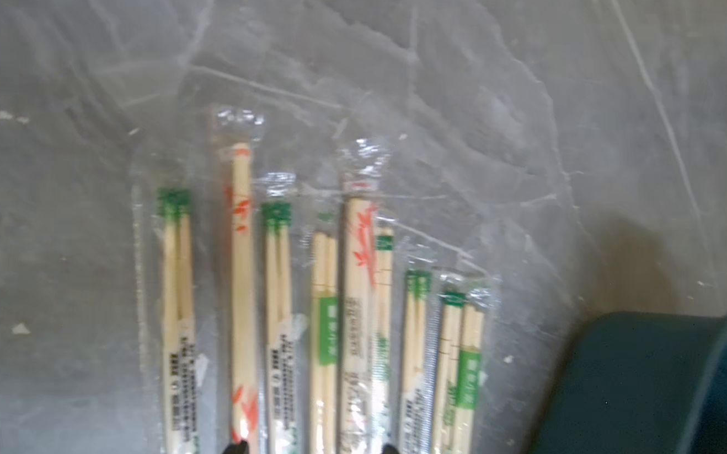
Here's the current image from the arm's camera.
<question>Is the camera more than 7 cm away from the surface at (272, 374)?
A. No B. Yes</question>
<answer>B.</answer>
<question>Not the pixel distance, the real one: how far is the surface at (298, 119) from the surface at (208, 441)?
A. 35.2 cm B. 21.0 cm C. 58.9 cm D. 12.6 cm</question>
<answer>D.</answer>
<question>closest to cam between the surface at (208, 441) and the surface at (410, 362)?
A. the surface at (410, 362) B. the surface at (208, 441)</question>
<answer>B.</answer>
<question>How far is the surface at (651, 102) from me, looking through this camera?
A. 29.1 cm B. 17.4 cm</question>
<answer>A.</answer>
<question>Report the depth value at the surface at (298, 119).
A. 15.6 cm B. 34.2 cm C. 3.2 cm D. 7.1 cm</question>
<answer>A.</answer>
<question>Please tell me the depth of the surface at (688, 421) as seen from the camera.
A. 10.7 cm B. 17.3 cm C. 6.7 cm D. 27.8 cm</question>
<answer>B.</answer>
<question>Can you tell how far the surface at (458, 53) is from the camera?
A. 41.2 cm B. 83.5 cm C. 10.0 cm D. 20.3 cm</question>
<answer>D.</answer>
